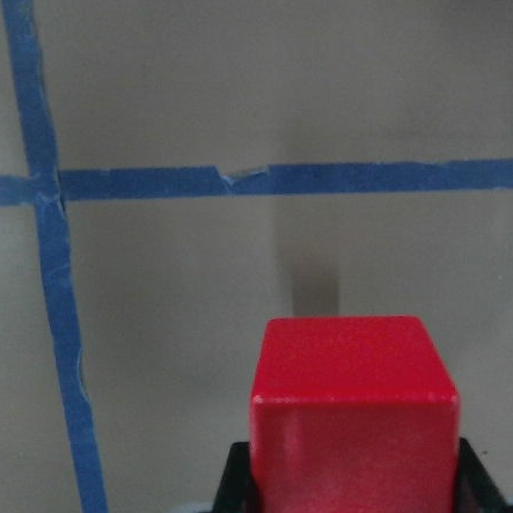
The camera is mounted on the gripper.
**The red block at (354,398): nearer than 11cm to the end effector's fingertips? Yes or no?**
yes

